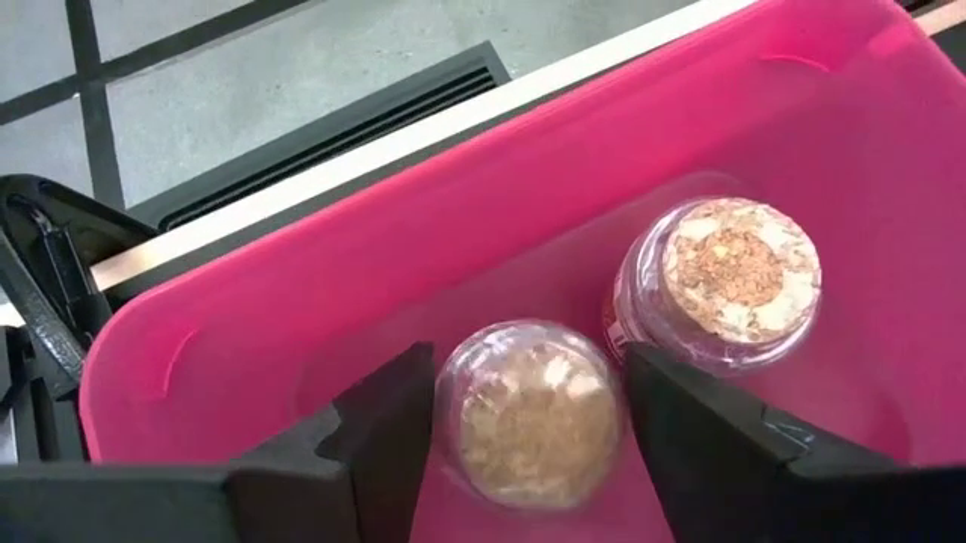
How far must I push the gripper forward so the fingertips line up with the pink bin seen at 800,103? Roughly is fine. Approx. 3 centimetres.
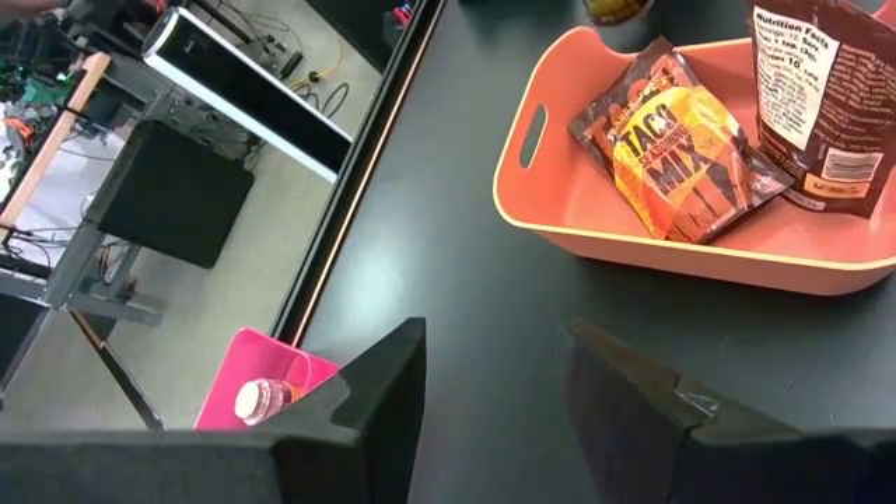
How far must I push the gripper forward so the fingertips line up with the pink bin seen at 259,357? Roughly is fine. Approx. 26 centimetres.
